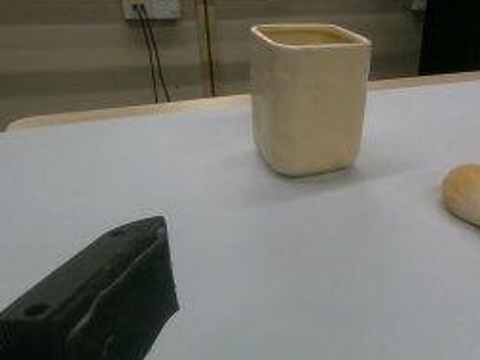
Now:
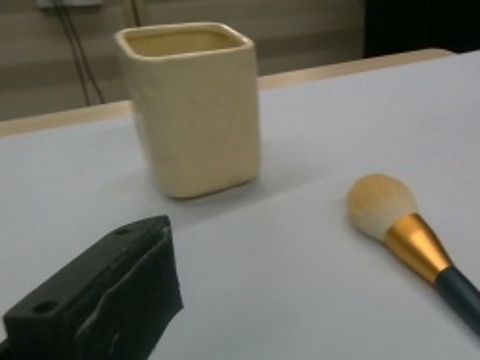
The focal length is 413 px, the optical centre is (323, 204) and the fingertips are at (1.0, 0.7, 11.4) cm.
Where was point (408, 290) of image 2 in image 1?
out of view
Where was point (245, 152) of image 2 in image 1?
[350, 139]
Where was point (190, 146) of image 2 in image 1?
[307, 128]
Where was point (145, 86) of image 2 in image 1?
[280, 70]
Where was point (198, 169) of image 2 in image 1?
[309, 150]
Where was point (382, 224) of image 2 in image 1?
[479, 207]
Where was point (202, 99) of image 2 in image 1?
[324, 86]
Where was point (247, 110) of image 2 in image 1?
[358, 101]
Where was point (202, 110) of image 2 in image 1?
[322, 96]
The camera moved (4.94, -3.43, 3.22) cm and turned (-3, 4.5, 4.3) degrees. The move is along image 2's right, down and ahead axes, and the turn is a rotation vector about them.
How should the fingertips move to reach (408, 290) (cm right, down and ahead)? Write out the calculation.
Match in image 1: out of view, so can't triangulate
Depth by eye ≈ 25.0 cm
Right of the camera = (x - centre x) * depth / focal length = (408 - 323) * 25.0 / 413 = 5.1 cm
Down from the camera = (y - centre y) * depth / focal length = (290 - 204) * 25.0 / 413 = 5.2 cm
From the fingertips = (right, down, depth) - fingertips = (5.1, 5.2, 25.0) - (1.0, 0.7, 11.4) = (4.1, 4.5, 13.6) cm
Is that point where the fingertips would close? no
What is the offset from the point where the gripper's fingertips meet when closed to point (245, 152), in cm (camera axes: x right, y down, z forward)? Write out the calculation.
Match in image 1: (350, 139)
Lens distortion: small
Without the rotation = (350, 139) rotated by (3, -4.5, -4.3) degrees = (312, 116)
Parallax in x = 312 - 245 = 67 px
Pixels from centre = 312 - 323 = -11 px
Depth = (focal length * move right - pixels from centre * move ahead) / parallax = (413 * 4.94 - (-11) * 3.22) / 67 = (2040.22 - (-35.42)) / 67 = 2075.64 / 67 = 31.0 cm
Right of the camera = (x - centre x) * depth / focal length = (245 - 323) * 31.0 / 413 = -5.9 cm
Down from the camera = (y - centre y) * depth / focal length = (152 - 204) * 31.0 / 413 = -3.9 cm
From the fingertips = (right, down, depth) - fingertips = (-5.9, -3.9, 31.0) - (1.0, 0.7, 11.4) = (-6.9, -4.6, 19.6) cm
Is that point where the fingertips would close? no
